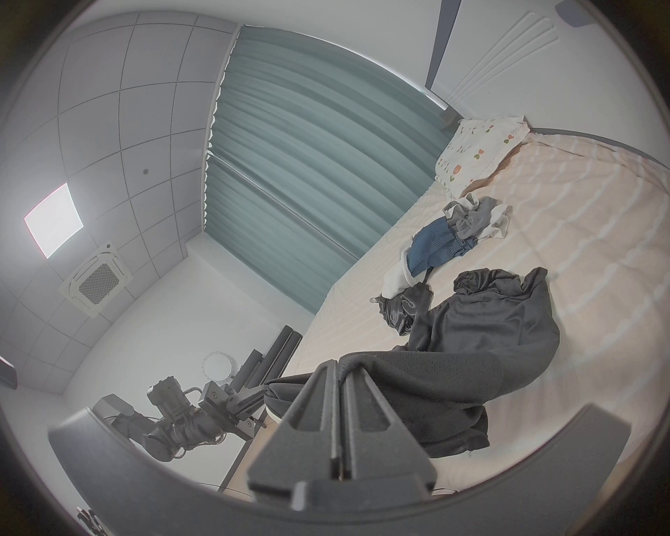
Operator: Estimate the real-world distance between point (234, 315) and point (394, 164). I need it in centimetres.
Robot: roughly 322.8 centimetres
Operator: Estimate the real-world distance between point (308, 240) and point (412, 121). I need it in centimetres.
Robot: roughly 170.1 centimetres
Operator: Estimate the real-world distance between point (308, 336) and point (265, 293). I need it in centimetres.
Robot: roughly 186.2 centimetres
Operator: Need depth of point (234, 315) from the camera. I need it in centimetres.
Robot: roughly 287.7 centimetres
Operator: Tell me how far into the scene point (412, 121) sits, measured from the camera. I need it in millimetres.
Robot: roughly 1136 millimetres
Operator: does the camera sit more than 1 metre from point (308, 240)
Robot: yes
